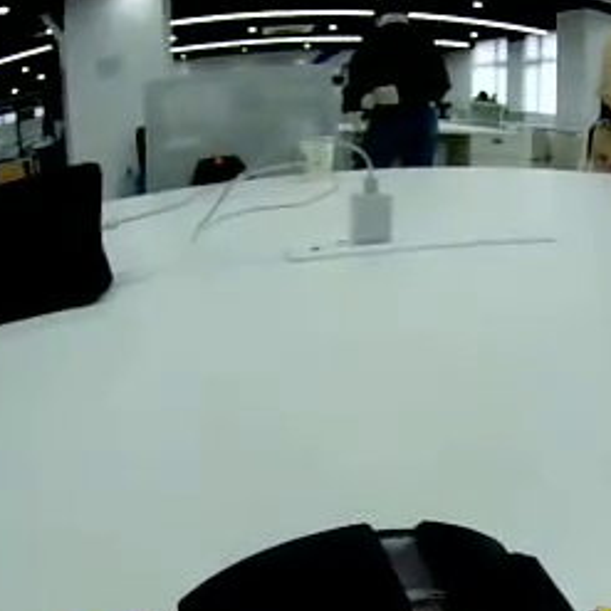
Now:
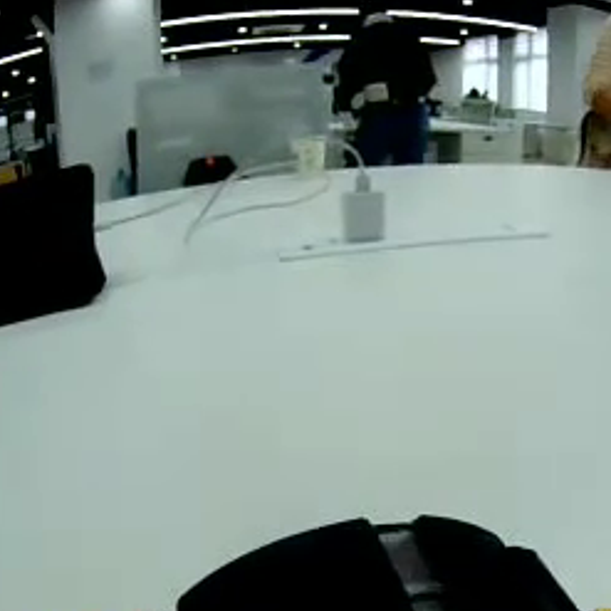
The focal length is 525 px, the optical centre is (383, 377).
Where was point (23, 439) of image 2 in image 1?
[27, 436]
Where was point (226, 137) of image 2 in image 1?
[235, 137]
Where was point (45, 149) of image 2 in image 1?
[54, 146]
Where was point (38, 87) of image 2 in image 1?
[47, 84]
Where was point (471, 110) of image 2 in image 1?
[480, 112]
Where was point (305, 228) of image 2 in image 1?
[313, 229]
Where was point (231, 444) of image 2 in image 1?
[236, 444]
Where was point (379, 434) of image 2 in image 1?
[386, 436]
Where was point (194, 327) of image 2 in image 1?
[200, 327]
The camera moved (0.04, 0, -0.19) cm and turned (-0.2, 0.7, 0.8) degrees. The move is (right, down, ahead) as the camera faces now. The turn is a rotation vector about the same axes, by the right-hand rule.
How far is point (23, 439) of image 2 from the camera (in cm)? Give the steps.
In image 1: (27, 436)
Lens distortion: too large to triangulate
Estimated depth ≈ 24.0 cm
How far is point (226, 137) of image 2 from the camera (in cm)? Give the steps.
In image 1: (235, 137)
Lens distortion: too large to triangulate
Estimated depth ≈ 106.2 cm
